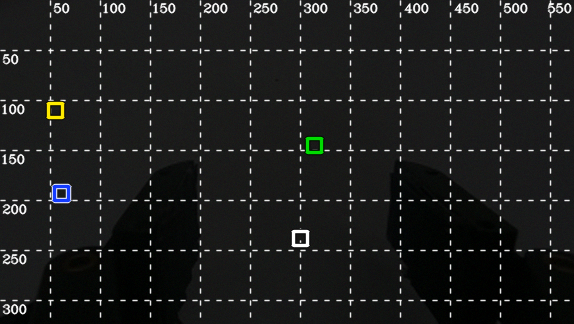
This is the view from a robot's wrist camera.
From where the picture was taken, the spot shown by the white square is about 12.5 centimetres away.
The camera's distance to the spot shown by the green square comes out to 14.7 centimetres.
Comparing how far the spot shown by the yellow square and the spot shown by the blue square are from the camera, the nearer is the spot shown by the blue square.
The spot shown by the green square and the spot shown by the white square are 3.9 centimetres apart.
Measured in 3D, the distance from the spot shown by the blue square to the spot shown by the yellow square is 4.4 centimetres.
